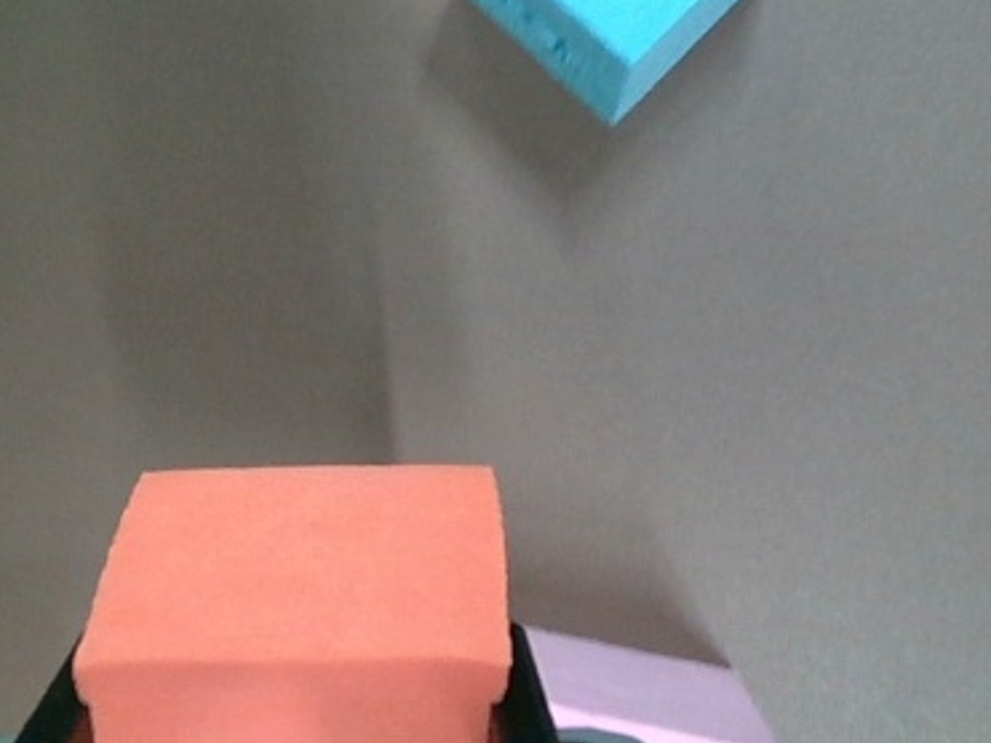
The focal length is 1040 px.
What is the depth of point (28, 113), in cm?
30.3
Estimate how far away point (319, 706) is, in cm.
13.2
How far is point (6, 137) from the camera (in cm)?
30.3
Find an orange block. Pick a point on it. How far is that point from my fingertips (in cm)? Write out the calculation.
Where the fingertips would meet: pixel (304, 674), depth ≈ 16.4 cm
Orange block: pixel (292, 656), depth ≈ 13.2 cm
Forward = object depth - fingertip depth = 13.2 - 16.4 = -3.2 cm
Right of the fingertips ≈ 0.1 cm
Down from the fingertips ≈ -1.4 cm
Straight-line distance = √(forward² + right² + down²) = √((-3.2)² + 0.1² + (-1.4)²) = 3.5 cm
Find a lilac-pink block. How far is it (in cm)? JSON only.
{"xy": [690, 709], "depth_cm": 22.2}
